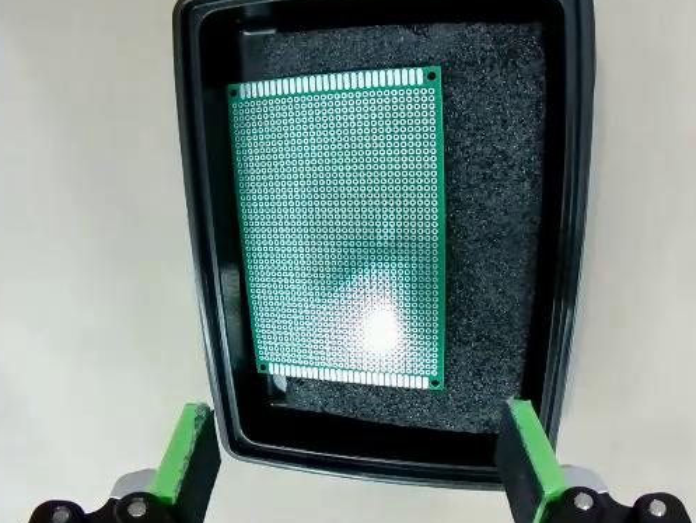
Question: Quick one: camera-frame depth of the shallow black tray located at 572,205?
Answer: Roughly 14.9cm.

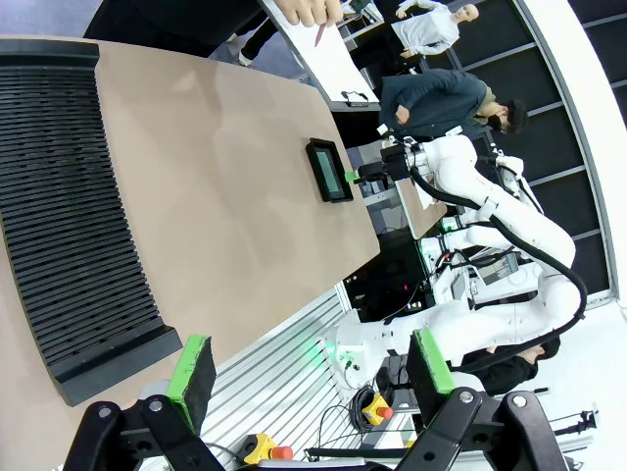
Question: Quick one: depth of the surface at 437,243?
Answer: Roughly 202.6cm.

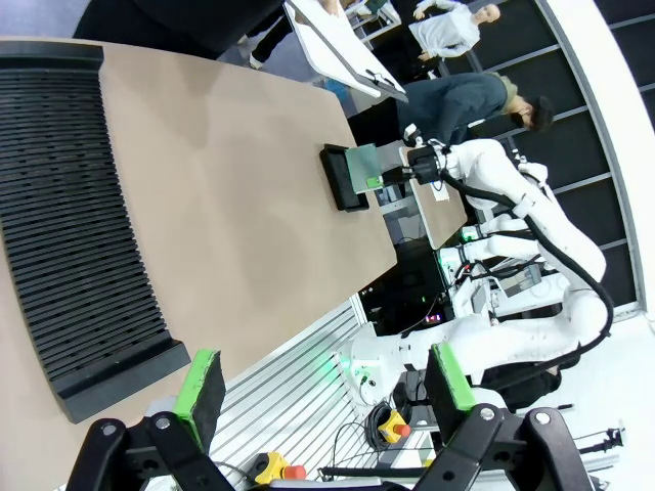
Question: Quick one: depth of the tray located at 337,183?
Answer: Roughly 94.0cm.

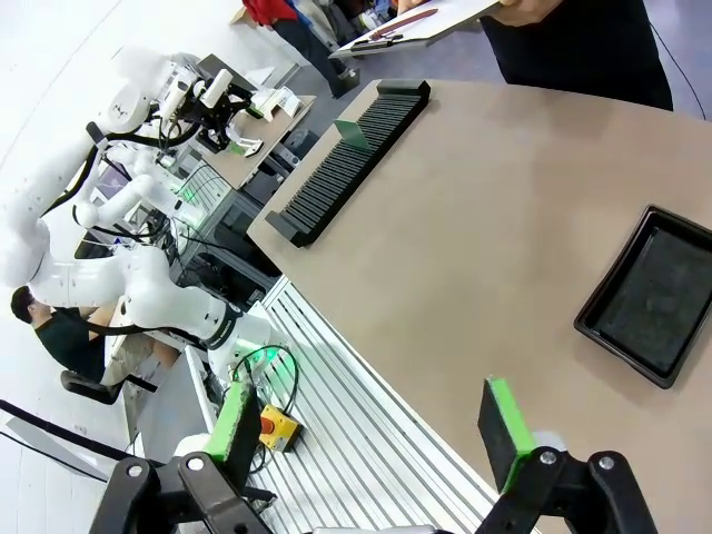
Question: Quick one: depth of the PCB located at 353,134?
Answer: Roughly 88.8cm.

